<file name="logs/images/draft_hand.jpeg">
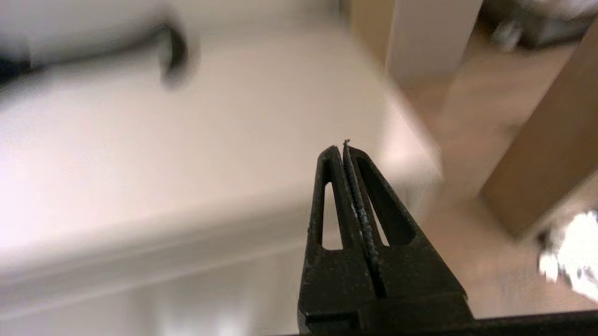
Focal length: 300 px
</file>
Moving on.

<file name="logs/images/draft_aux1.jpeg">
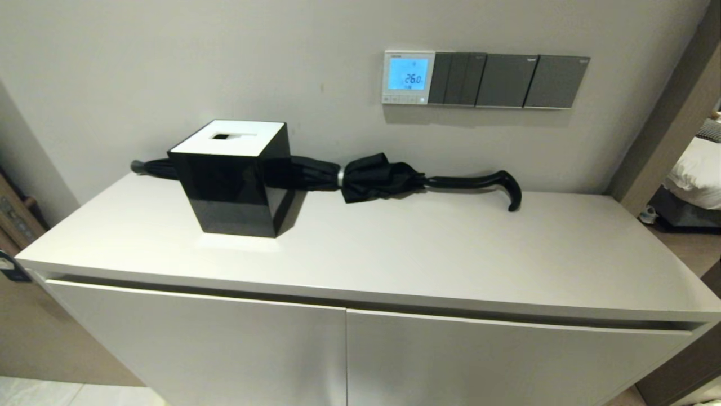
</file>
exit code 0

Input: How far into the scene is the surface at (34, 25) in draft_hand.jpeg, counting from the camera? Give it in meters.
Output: 0.386
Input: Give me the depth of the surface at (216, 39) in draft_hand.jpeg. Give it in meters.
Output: 0.446
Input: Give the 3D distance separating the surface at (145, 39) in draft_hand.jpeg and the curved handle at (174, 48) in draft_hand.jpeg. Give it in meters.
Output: 0.042
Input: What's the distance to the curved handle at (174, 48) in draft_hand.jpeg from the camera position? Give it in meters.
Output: 0.411
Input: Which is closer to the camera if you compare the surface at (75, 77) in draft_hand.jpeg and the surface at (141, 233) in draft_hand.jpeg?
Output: surface at (141, 233) in draft_hand.jpeg
